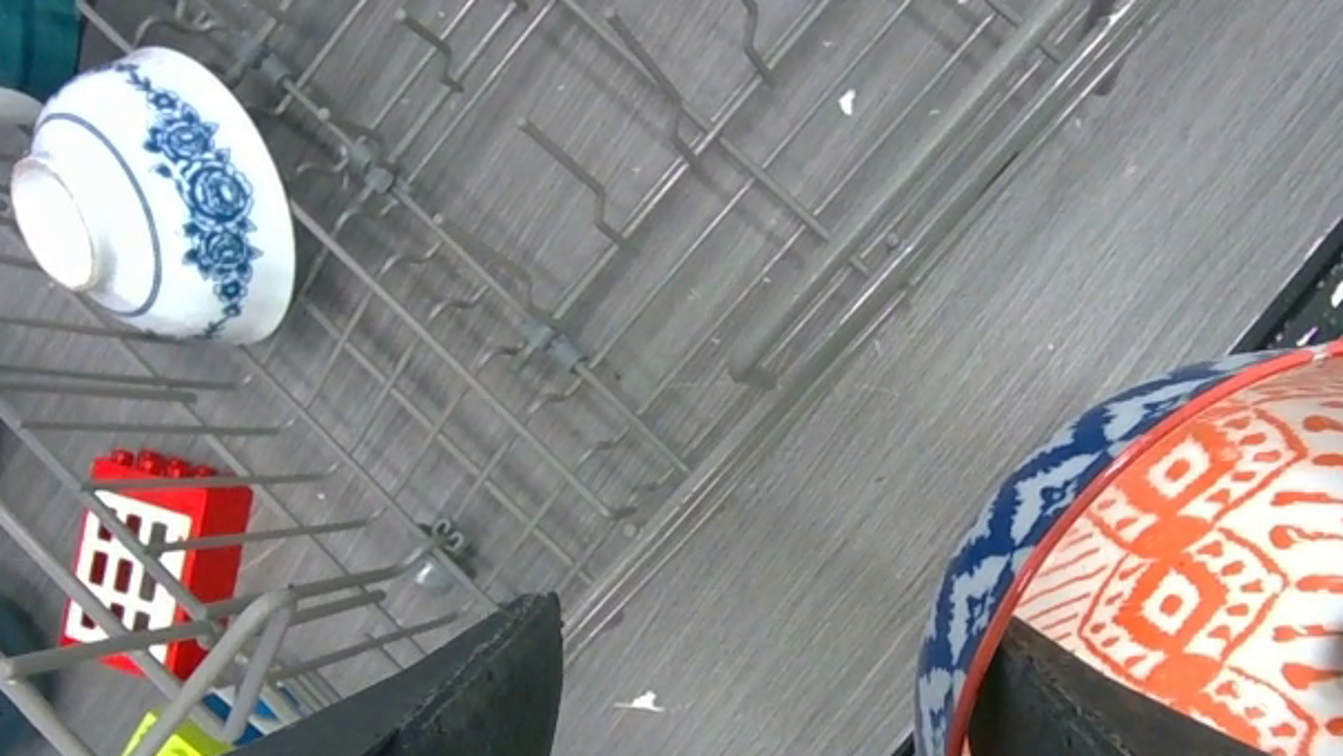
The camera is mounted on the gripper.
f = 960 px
Question: Estimate the camera's range to the rack near (639,169). Give it in cm.
Answer: 42.9

Question: If I'm looking through this camera, how far away is the blue-and-white floral bowl near (149,202) (cm)?
Answer: 34.5

Question: From this photo, how wide is the blue-and-white floral bowl near (149,202) (cm)?
Answer: 9.5

Question: Report the point-to-point distance between the rack near (639,169) and the blue-and-white floral bowl near (149,202). Give it in cm.
Answer: 19.1

